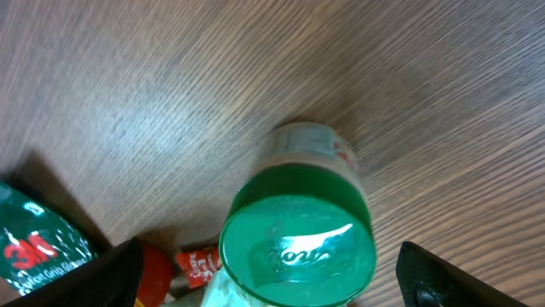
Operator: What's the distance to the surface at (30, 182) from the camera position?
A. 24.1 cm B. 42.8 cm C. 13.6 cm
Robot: A. 24.1 cm
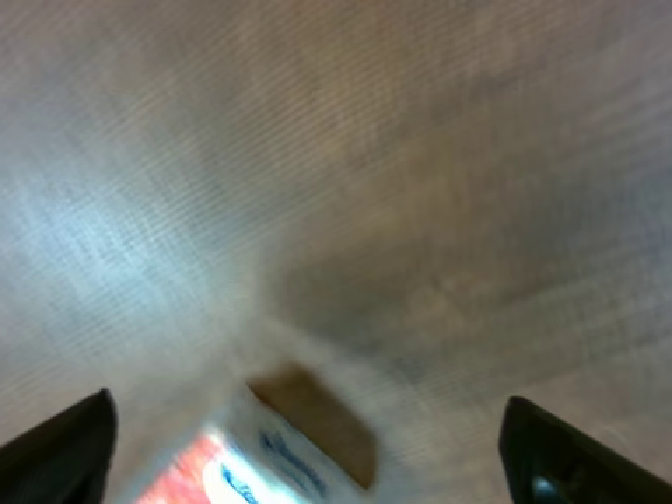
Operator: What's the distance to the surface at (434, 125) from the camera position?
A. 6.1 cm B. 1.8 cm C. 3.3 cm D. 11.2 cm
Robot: D. 11.2 cm
